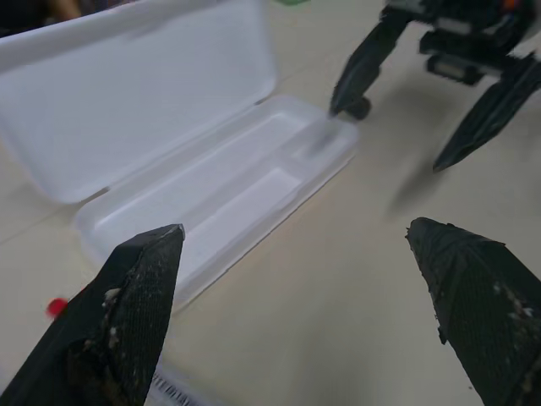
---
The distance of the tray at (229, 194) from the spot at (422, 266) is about 6 inches.
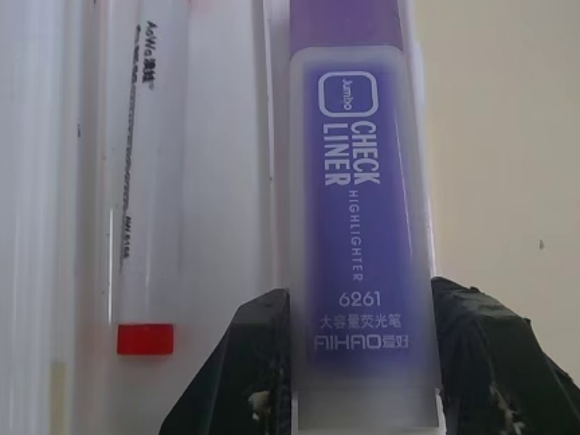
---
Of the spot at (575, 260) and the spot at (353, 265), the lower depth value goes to the spot at (353, 265).
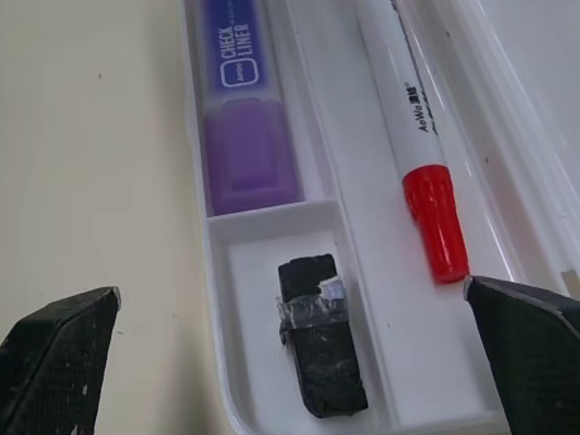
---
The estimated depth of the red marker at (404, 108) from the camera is 6 inches.
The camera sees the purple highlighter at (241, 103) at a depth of 6 inches.
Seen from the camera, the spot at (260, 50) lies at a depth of 7 inches.
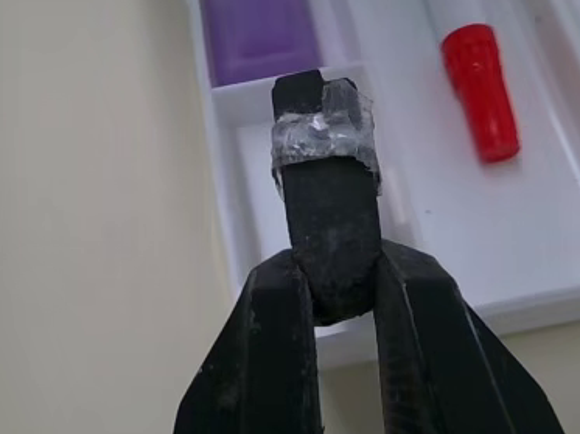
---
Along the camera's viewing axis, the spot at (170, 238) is 6 inches out.
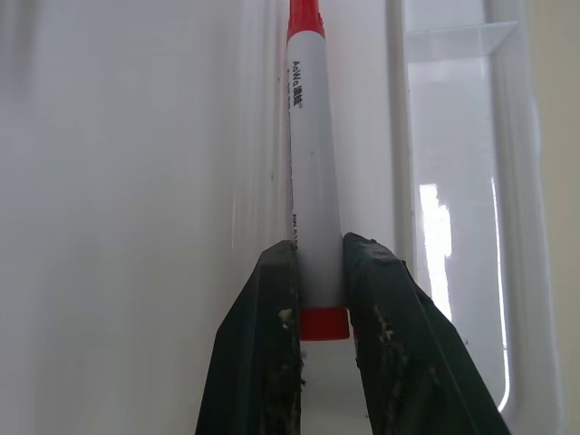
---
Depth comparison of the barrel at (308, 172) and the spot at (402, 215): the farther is the spot at (402, 215).
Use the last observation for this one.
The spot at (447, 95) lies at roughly 5 inches from the camera.
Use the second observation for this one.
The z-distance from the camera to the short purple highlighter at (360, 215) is 4 inches.
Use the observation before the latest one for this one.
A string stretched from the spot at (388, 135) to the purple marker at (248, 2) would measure 2 inches.
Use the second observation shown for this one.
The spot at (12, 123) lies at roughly 6 inches from the camera.
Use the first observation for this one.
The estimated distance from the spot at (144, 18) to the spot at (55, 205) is 6 inches.
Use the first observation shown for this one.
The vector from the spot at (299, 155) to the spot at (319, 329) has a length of 5 inches.
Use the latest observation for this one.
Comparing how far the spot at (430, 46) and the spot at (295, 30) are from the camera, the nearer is the spot at (295, 30).
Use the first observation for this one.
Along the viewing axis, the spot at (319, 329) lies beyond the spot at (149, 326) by 4 inches.
